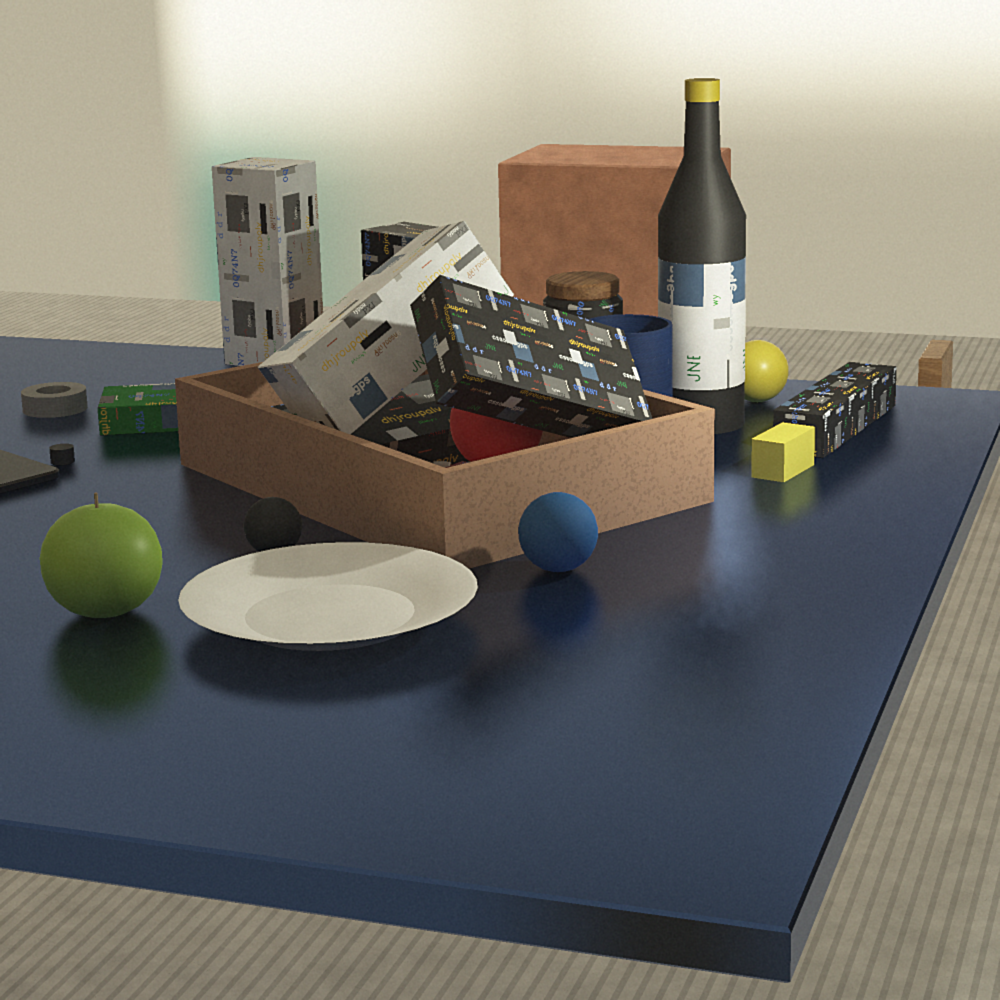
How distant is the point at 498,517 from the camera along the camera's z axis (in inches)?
59.78

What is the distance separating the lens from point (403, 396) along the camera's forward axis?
1.770m

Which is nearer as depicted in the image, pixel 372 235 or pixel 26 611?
pixel 26 611

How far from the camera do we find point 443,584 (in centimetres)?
144.0

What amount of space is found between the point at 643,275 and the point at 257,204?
8.093 feet

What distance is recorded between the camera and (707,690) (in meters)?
1.284

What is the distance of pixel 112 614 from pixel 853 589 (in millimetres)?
505

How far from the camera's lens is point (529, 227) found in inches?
177.51

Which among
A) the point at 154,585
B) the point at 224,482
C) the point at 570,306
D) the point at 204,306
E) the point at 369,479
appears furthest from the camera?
the point at 204,306

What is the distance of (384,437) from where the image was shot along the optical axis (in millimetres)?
1703

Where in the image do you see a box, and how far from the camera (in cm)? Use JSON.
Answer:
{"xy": [525, 361], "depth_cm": 157.8}

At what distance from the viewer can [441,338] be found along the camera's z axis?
155.4 cm

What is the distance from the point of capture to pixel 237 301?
6.900 feet

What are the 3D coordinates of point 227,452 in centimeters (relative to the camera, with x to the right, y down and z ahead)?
(-22.2, -3.9, 172.0)

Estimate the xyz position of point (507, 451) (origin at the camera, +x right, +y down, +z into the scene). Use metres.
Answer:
(0.006, -0.037, 1.618)

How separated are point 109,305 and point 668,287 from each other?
528.6 cm

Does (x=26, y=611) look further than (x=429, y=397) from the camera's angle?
No

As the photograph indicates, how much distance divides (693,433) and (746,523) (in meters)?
0.082
